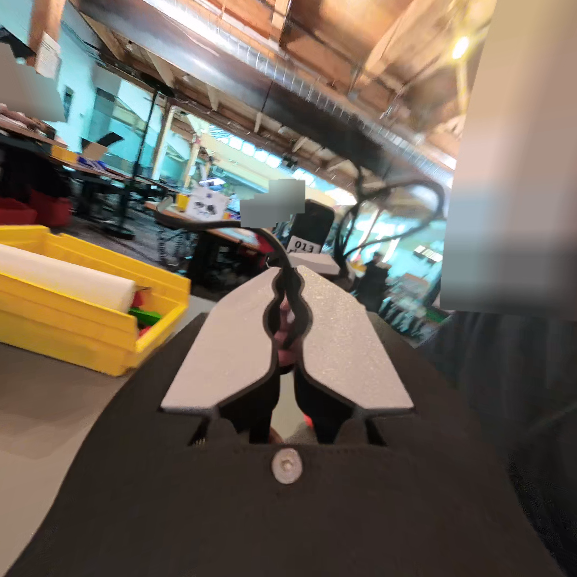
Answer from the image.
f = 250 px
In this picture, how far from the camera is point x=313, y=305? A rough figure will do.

10 centimetres.

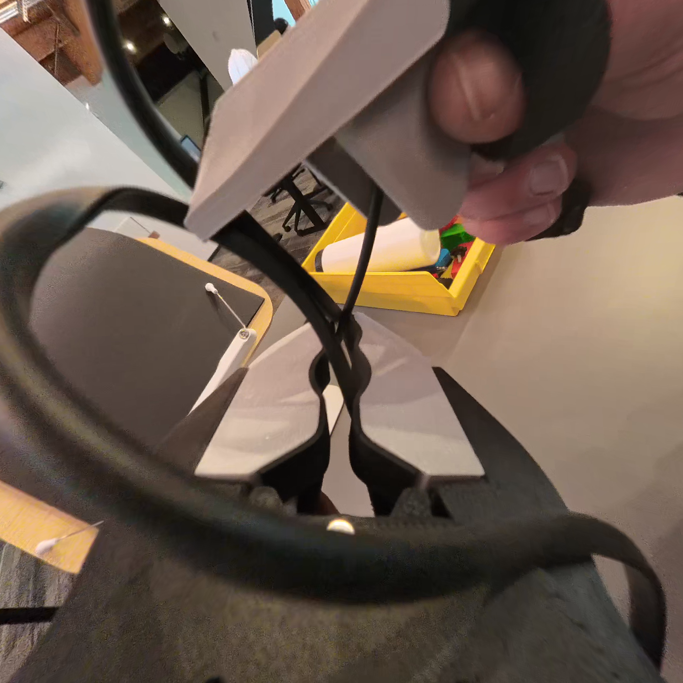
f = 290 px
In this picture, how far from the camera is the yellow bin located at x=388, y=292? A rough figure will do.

42 centimetres.

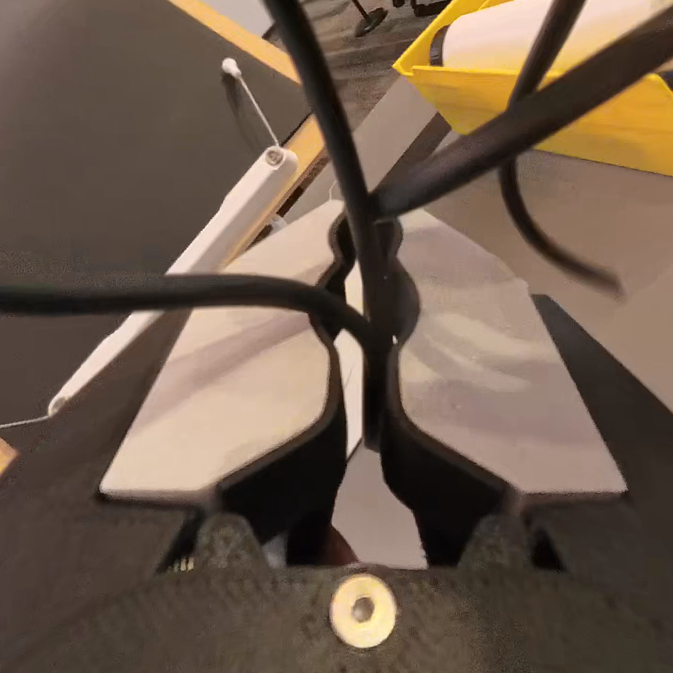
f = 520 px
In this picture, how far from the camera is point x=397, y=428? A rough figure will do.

7 centimetres.

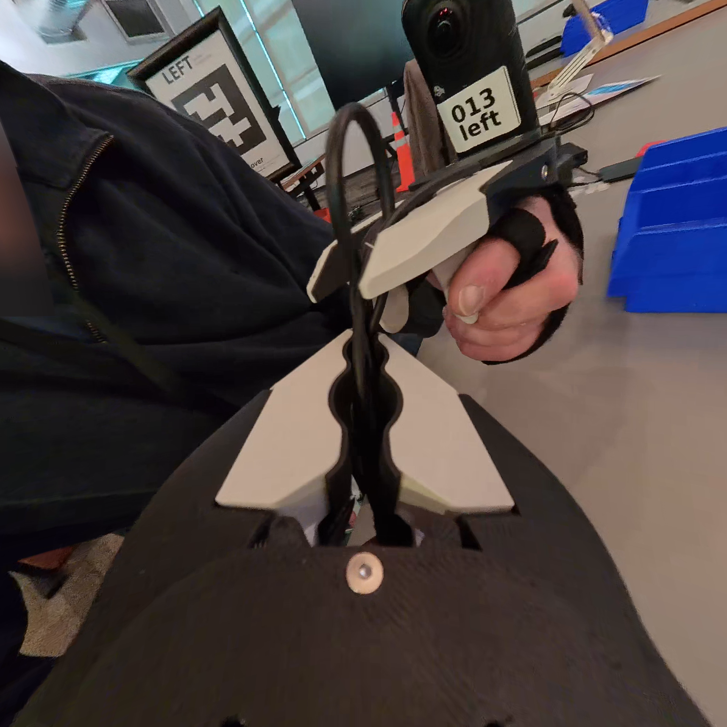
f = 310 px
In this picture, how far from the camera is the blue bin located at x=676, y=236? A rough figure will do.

26 centimetres.

